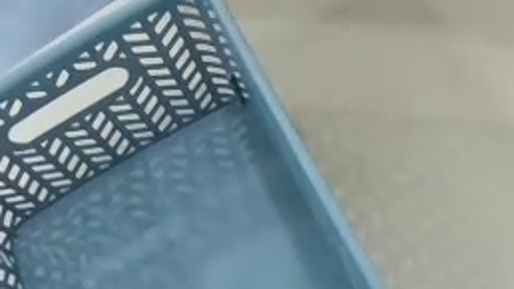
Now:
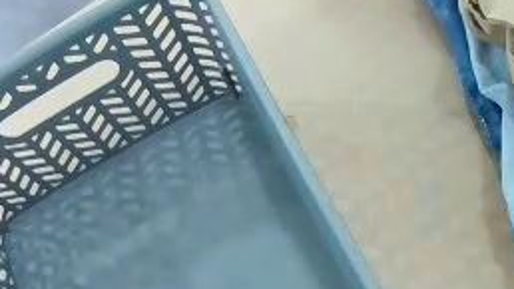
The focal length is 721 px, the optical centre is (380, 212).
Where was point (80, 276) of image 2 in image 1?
[88, 280]
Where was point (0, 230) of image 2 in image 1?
[9, 235]
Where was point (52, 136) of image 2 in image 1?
[61, 142]
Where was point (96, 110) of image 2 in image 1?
[105, 117]
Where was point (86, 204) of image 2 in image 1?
[94, 210]
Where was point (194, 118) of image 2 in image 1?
[201, 125]
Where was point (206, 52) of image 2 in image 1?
[214, 60]
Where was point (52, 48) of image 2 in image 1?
[63, 56]
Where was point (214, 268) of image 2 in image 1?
[221, 273]
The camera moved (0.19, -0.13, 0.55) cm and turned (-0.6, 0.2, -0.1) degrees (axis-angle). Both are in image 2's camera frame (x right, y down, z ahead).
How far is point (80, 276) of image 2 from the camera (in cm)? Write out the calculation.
Same point in image 1: (88, 280)
Lens distortion: too large to triangulate
Estimated depth ~ 44.8 cm
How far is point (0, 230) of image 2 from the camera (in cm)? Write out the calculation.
Same point in image 1: (9, 235)
Lens distortion: too large to triangulate
Estimated depth ~ 45.8 cm
